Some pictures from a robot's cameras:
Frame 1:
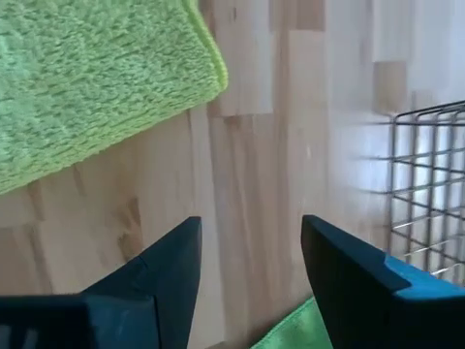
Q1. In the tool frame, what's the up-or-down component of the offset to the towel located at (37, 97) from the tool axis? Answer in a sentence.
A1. The gripper's vertical error to the towel located at (37, 97), expressed in its own frame, is 4.0 centimetres up.

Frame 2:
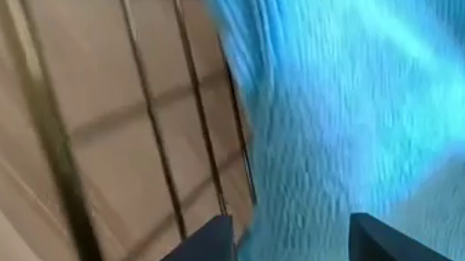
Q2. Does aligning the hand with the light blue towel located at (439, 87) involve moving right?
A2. yep

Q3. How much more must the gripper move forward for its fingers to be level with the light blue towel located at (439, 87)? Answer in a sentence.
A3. Moving straight along its axis, the tool tip reaches the level of the light blue towel located at (439, 87) after 6.0 centimetres.

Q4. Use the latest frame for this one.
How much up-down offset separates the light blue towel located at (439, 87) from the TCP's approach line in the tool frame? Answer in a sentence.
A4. The up/down move of the end effector in its own frame that lines it up with the light blue towel located at (439, 87) is 2.3 centimetres up.

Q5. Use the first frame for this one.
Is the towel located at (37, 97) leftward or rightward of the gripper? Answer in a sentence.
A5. Aligning the TCP with the towel located at (37, 97) requires a shift to the left.

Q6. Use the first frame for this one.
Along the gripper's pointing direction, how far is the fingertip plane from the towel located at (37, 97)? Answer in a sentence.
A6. The gripper's remaining advance to be level with the towel located at (37, 97) is 3.8 centimetres.

